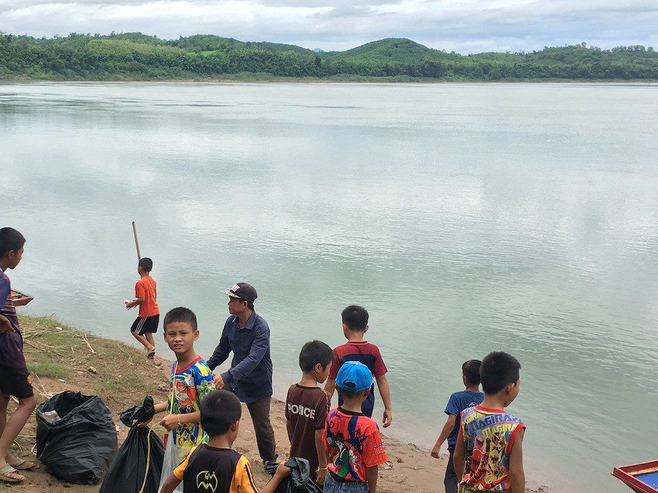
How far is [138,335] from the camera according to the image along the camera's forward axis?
33.9 ft

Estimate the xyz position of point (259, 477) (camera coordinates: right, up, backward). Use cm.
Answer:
(-58, -193, -646)

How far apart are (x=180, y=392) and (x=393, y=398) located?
18.9 feet

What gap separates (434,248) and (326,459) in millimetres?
14571

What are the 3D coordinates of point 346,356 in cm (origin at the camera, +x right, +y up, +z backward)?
(12, -79, -565)

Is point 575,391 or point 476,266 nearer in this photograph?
point 575,391

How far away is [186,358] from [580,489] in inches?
207

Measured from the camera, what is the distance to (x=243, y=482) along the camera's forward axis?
3653mm

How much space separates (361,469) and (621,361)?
8624 millimetres

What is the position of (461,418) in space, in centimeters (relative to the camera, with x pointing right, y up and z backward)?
(78, -102, -469)

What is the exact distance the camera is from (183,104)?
69970mm

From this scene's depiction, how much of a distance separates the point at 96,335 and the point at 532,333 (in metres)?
6.97

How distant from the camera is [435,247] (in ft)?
62.9

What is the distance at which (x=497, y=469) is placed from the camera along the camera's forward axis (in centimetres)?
432

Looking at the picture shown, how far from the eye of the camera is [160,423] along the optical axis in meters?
4.59

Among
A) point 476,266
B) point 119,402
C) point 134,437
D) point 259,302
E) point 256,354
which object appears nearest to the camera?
point 134,437

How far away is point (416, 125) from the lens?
55108 millimetres

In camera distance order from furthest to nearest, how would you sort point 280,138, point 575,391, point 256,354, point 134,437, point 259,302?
point 280,138
point 259,302
point 575,391
point 256,354
point 134,437

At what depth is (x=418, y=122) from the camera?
5779cm

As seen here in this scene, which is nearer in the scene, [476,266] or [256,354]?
[256,354]

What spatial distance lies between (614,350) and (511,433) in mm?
9008

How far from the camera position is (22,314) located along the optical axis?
11683 millimetres

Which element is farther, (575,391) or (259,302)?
(259,302)
